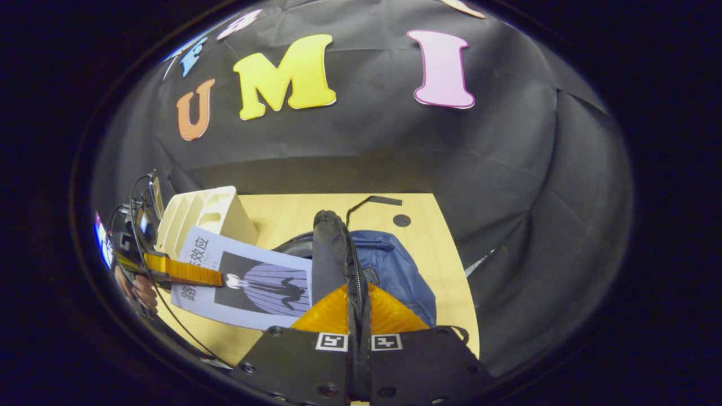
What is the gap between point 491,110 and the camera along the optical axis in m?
0.342

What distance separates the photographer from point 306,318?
90 mm

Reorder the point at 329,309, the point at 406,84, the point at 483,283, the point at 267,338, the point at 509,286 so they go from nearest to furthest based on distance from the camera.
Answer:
the point at 267,338 < the point at 329,309 < the point at 406,84 < the point at 509,286 < the point at 483,283

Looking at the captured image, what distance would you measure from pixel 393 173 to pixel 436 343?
23.17 inches

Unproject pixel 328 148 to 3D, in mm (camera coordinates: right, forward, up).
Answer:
(-92, 542, 260)

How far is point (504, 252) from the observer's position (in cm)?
61.9

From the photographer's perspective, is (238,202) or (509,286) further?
(509,286)

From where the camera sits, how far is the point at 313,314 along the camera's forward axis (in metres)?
0.095

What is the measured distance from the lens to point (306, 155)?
0.568 metres

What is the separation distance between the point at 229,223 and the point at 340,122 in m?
0.445

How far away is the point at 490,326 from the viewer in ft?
1.795

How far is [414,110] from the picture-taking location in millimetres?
412

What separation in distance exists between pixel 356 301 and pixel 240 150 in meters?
0.752

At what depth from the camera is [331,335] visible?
0.071 m

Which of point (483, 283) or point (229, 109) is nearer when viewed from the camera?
point (229, 109)

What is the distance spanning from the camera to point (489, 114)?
353 mm

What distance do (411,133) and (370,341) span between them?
0.550 meters

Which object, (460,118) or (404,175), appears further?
(404,175)

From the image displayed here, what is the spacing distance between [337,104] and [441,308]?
65.2cm

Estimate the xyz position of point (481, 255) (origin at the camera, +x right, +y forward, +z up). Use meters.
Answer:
(0.600, 0.748, -0.189)

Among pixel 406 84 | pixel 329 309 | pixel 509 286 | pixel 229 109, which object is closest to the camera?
pixel 329 309

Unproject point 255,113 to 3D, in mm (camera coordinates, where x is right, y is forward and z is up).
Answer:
(-357, 468, 424)
